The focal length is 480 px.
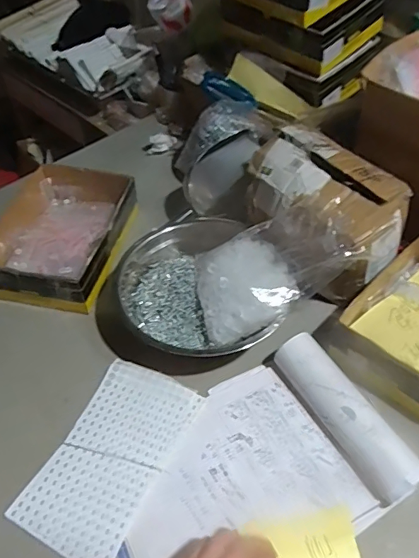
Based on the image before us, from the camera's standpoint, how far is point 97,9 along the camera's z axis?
130.8 centimetres

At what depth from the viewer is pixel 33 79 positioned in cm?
138.3

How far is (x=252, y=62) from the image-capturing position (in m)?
0.856

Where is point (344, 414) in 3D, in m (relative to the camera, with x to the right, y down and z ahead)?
(0.157, 0.158, 0.540)

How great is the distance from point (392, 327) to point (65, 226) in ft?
1.770

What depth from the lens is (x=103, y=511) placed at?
1.671 ft

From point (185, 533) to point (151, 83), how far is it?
0.928 m

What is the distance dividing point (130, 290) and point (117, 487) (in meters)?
0.283

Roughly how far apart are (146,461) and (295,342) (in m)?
0.235

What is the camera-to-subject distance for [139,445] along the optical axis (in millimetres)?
557

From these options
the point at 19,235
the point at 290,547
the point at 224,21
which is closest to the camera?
the point at 290,547

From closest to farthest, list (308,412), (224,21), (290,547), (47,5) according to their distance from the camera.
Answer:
(290,547) → (308,412) → (224,21) → (47,5)

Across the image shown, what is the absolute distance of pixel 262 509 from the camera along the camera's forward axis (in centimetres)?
50.8

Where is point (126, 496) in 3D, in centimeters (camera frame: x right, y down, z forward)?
(-9.3, 24.6, 51.8)

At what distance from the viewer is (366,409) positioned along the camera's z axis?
537mm

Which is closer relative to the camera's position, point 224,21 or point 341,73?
point 341,73

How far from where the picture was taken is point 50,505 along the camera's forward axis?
0.518m

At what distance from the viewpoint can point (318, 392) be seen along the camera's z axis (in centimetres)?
56.0

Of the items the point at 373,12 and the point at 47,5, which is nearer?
the point at 373,12

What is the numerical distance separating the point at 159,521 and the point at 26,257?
0.473 meters

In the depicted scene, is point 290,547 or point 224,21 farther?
point 224,21

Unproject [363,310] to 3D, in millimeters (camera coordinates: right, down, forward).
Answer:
(215, 46, 659)

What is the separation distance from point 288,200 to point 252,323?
177 millimetres
